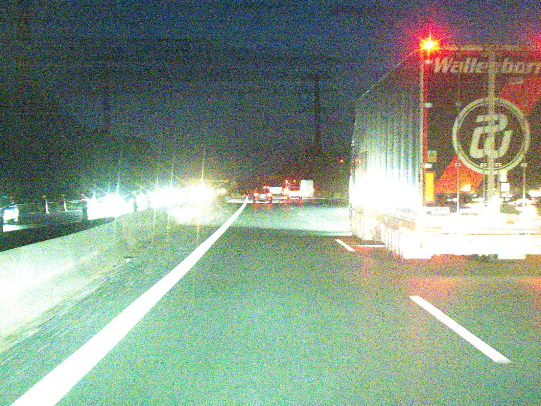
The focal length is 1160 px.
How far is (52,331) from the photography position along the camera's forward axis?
494 inches

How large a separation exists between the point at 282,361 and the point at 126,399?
2262 mm

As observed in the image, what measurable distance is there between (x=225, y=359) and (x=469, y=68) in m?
9.99

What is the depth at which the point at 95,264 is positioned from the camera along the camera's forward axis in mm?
19575

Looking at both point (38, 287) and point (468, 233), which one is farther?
point (468, 233)

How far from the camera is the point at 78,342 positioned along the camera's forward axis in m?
11.5

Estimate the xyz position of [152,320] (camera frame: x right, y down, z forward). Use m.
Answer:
(-1.37, 1.36, 13.46)

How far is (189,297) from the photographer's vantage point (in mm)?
16310

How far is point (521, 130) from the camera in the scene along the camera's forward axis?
19.0 metres

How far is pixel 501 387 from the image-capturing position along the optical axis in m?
9.09

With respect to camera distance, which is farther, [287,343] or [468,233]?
[468,233]

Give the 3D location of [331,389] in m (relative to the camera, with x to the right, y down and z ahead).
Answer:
(0.47, 1.42, 8.91)

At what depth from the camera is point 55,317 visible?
539 inches

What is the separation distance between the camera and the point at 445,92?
19031 millimetres

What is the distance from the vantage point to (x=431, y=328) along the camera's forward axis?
1297 cm

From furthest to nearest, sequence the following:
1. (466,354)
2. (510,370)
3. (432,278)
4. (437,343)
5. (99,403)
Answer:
(432,278) → (437,343) → (466,354) → (510,370) → (99,403)

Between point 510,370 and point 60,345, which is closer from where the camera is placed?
point 510,370

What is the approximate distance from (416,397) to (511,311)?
6569mm

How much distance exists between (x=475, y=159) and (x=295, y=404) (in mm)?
11184

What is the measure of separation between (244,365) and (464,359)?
206 centimetres

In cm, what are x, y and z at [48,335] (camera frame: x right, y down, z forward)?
(-234, 139, 1225)

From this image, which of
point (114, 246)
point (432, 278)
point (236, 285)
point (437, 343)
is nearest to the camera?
point (437, 343)

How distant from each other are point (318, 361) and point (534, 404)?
2.47 m
